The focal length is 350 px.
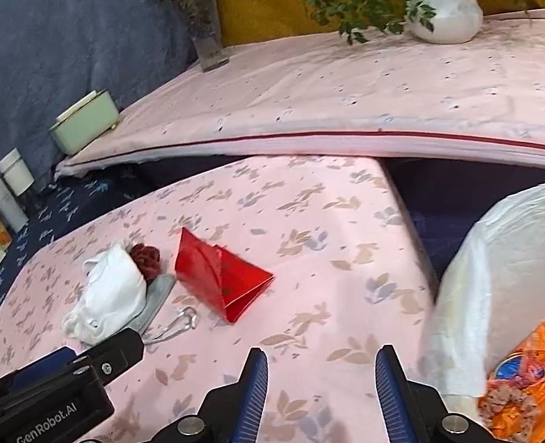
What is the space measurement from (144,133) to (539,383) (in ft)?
2.38

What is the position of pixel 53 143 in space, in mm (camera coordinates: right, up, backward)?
(-690, 266, -939)

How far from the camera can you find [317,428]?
0.17 meters

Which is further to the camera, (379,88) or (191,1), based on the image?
(191,1)

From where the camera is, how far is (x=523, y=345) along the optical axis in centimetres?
28.6

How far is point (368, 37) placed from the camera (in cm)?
75.3

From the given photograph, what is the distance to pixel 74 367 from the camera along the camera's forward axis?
0.12 meters

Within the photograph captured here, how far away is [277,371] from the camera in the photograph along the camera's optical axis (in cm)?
21.5

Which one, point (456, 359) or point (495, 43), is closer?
point (456, 359)

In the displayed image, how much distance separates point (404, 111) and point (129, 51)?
1043 millimetres

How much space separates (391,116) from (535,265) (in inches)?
8.47

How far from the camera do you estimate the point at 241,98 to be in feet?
2.07

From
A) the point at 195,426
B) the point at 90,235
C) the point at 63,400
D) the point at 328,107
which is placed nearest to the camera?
the point at 195,426

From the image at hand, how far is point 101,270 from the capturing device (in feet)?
1.03

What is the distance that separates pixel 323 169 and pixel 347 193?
0.07m

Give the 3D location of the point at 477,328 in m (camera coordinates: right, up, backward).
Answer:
(0.116, -0.059, -0.170)

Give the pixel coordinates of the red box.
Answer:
[221,276]

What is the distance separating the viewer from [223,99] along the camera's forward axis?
2.232 feet
